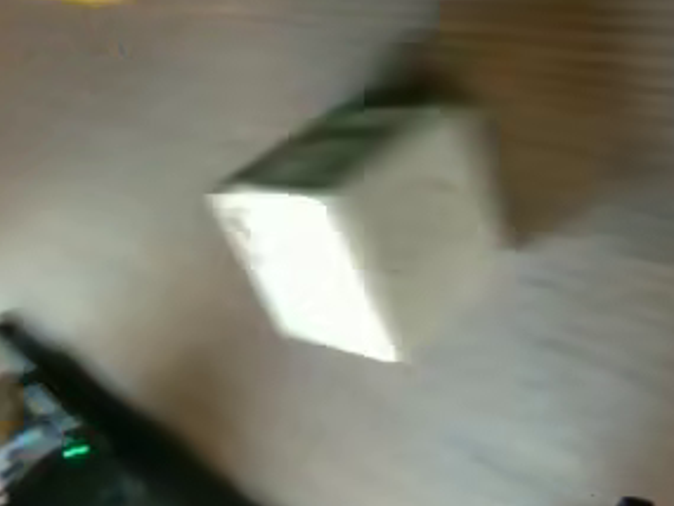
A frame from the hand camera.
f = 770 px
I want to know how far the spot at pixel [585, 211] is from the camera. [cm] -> 11.9
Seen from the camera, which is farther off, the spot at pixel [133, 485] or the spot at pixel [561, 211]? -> spot at pixel [133, 485]
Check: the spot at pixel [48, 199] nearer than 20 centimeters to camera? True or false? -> False
